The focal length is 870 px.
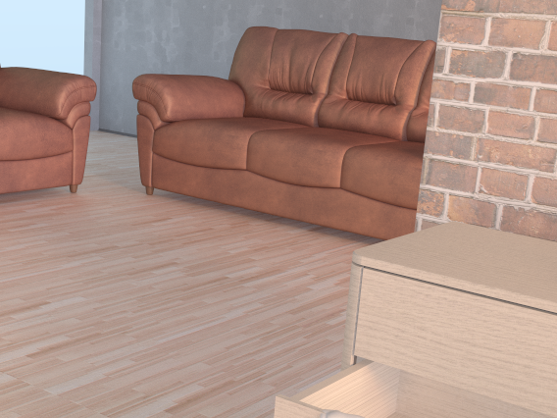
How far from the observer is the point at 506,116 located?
1634 millimetres

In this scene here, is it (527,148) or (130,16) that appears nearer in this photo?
(527,148)

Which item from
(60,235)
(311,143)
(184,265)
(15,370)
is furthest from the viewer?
(311,143)

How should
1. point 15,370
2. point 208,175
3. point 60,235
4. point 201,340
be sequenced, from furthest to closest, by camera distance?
point 208,175 → point 60,235 → point 201,340 → point 15,370

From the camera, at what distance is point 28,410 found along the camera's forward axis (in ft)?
6.88

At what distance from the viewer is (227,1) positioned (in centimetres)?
656

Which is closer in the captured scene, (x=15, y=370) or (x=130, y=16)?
(x=15, y=370)

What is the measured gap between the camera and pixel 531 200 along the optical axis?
162 cm

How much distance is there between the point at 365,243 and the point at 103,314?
1.63m

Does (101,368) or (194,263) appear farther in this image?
(194,263)

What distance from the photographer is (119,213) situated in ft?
14.3

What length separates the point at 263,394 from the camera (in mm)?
2287

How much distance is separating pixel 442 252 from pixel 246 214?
322 cm

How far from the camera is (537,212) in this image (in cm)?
162

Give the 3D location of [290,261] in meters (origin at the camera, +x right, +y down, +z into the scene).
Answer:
(0.05, 0.22, 3.69)

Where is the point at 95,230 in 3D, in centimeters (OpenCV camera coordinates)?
(-82, 10, 397)

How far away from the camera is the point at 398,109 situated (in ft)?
15.1

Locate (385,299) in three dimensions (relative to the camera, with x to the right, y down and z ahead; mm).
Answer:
(162, 137, 1304)

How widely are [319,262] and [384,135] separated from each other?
1.16 meters

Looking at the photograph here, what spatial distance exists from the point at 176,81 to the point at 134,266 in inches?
65.1

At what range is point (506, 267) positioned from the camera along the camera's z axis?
4.34 ft

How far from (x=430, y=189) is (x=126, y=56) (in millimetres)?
5804

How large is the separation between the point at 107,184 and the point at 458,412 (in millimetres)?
3916
